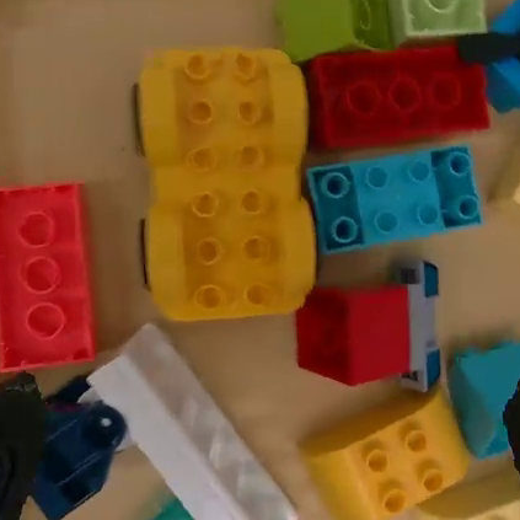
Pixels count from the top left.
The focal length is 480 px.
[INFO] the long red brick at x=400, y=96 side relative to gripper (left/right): right
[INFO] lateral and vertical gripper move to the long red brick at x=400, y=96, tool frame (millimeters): right by 48, up by 38
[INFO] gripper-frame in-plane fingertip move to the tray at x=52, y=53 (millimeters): left by 85, up by 53
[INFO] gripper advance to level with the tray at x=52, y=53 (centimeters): 12.4
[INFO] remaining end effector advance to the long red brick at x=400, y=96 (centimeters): 11.5
